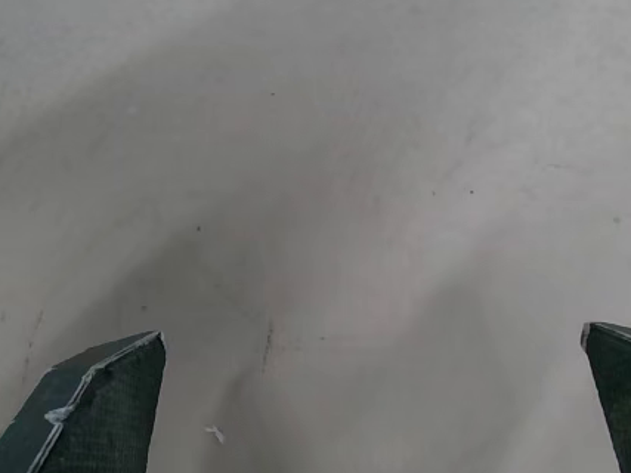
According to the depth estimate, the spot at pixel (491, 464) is 11.3 centimetres from the camera.
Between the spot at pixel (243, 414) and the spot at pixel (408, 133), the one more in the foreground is the spot at pixel (243, 414).
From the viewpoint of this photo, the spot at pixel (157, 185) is 13.2 centimetres away.
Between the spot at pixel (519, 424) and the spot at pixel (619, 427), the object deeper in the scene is the spot at pixel (519, 424).
